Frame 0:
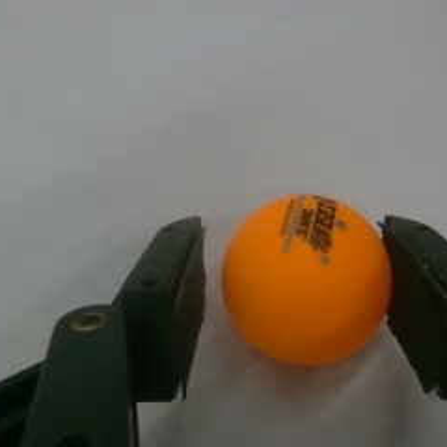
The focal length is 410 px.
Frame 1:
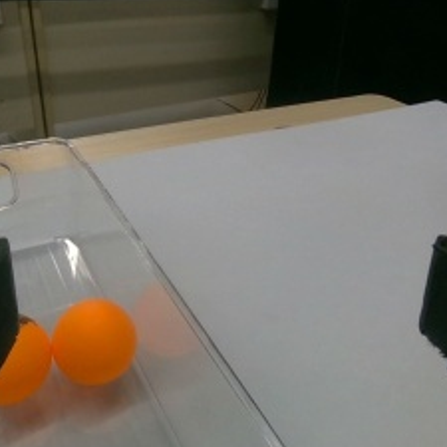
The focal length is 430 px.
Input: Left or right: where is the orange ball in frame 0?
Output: Right.
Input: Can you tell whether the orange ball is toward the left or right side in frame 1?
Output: Left.
